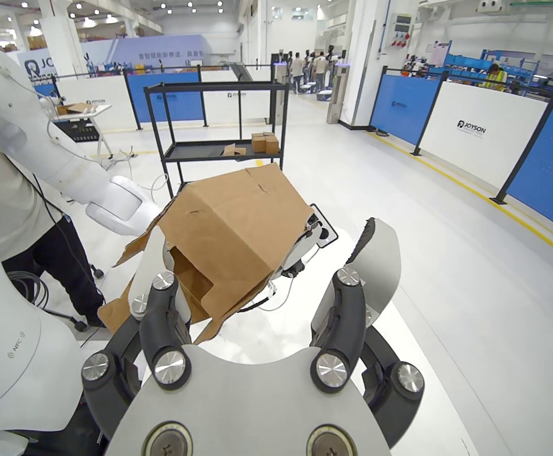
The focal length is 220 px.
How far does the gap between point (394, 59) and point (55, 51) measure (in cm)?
561.6

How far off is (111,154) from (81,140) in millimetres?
326

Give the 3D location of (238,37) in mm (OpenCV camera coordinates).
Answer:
(-824, -4007, 4221)

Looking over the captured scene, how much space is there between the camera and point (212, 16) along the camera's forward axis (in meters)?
4.020

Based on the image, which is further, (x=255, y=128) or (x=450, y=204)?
(x=255, y=128)

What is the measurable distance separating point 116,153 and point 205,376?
11.341 ft

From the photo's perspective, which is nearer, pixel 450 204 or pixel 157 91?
pixel 157 91

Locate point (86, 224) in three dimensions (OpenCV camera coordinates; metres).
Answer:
(-1.590, -0.025, 1.661)

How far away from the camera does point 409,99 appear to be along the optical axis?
304.0 centimetres

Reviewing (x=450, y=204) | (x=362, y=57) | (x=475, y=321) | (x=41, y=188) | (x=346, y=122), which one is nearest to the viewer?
(x=41, y=188)

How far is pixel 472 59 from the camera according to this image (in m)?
3.373

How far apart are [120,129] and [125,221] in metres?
4.066

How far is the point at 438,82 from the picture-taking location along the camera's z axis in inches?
102.81

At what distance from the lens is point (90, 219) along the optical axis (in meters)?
1.705

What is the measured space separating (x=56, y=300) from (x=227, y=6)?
574.9 cm

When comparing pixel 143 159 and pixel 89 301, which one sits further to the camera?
pixel 143 159

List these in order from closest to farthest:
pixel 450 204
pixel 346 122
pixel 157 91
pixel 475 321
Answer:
pixel 157 91 < pixel 475 321 < pixel 450 204 < pixel 346 122

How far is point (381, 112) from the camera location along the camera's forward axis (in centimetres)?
356.4

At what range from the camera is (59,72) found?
3119mm

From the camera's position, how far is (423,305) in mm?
1290

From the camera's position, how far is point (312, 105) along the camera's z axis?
4.725 metres

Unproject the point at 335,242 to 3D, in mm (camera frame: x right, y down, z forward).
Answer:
(191, 52, 757)

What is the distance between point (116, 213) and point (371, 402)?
1.716ft
